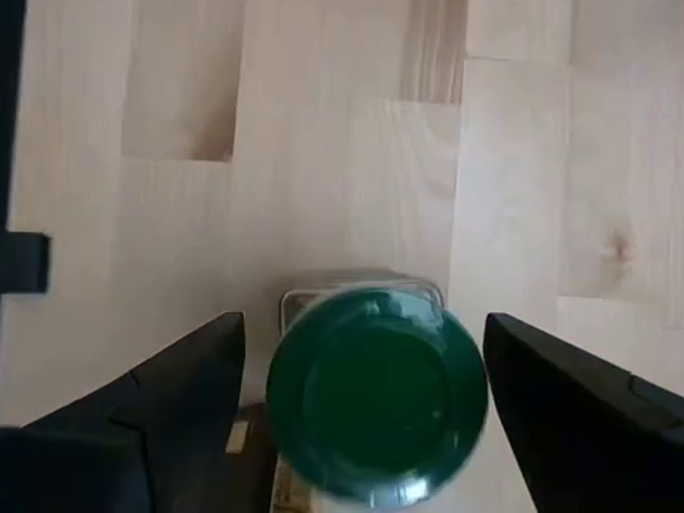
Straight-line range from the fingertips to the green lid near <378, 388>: 17mm.
